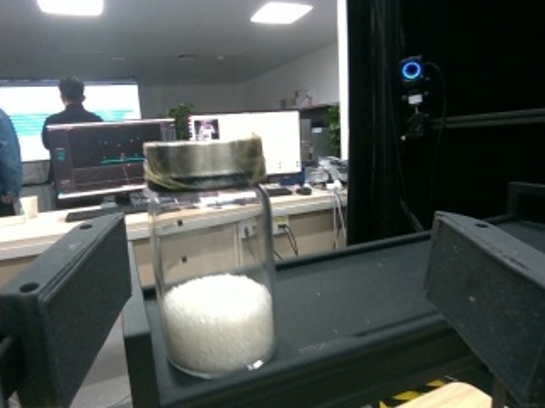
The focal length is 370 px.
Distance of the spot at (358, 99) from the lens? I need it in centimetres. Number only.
126.8
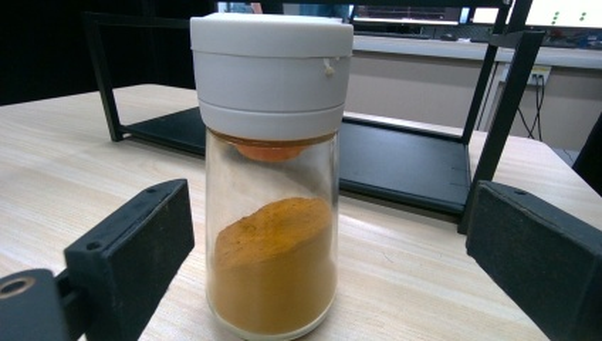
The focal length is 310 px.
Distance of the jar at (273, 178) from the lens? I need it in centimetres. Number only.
11.5
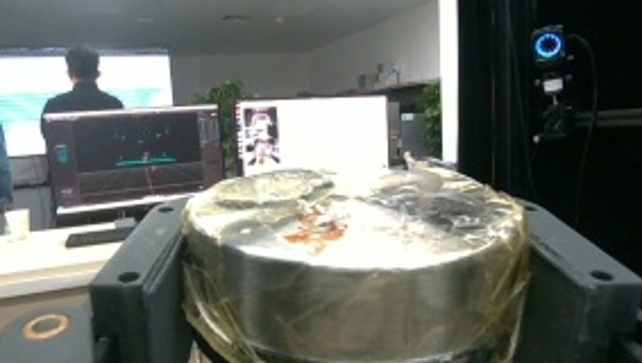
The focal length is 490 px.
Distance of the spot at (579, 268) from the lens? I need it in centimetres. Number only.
7.5
